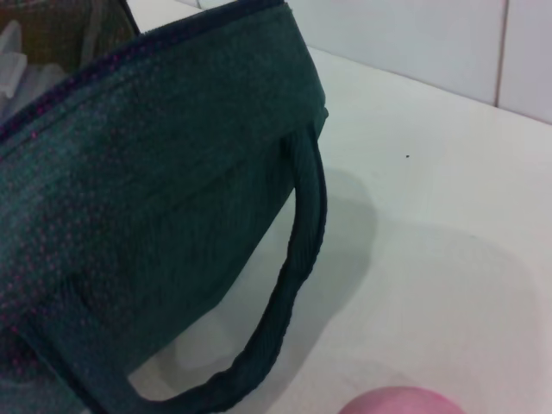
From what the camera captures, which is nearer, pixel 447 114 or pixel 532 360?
pixel 532 360

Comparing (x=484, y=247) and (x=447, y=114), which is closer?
(x=484, y=247)

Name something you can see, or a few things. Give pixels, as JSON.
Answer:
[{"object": "lunch box", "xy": [172, 164]}]

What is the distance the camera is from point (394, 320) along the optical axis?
0.888 feet

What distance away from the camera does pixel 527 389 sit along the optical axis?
0.769 ft

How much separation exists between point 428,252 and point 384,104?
15.9cm

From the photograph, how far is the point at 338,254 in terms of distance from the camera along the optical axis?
0.309m

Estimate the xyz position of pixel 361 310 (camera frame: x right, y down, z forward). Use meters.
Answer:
(0.043, 0.054, 0.278)

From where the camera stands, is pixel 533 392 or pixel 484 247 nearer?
pixel 533 392

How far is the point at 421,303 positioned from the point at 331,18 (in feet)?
0.952

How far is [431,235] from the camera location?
0.309m

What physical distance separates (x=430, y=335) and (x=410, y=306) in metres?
0.019

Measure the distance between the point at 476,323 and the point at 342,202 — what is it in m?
0.116

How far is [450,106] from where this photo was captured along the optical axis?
399 mm

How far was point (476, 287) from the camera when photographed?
0.910ft

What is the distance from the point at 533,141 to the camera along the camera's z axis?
35.5 centimetres

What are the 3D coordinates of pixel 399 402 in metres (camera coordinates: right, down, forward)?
(0.053, 0.086, 0.235)

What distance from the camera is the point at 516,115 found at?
37.7cm
